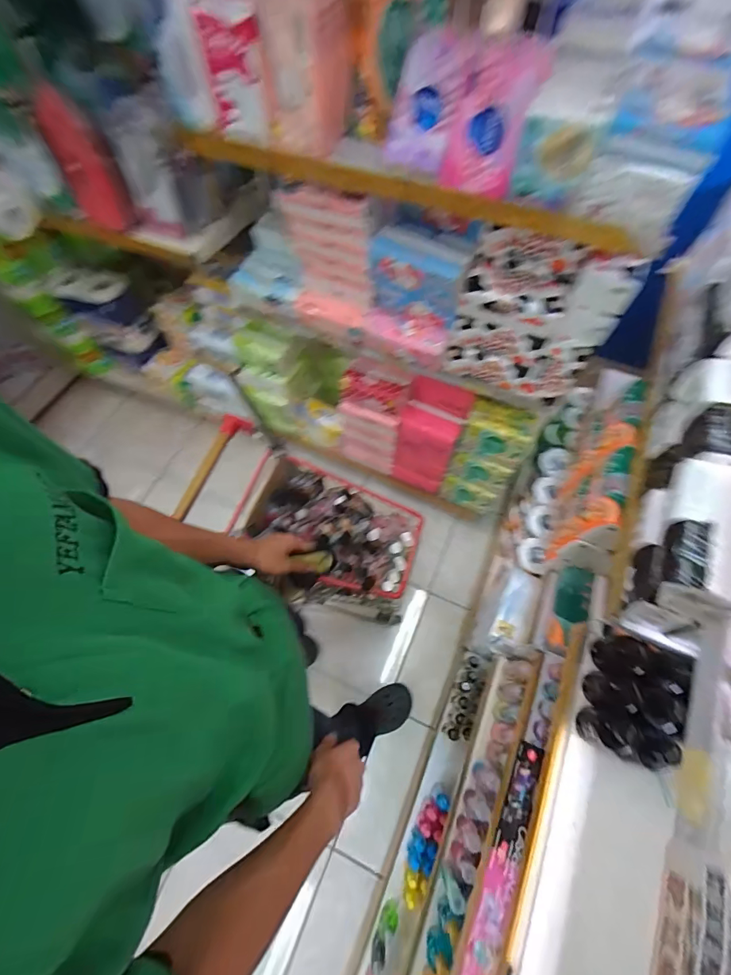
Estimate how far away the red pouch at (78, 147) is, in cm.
95.4
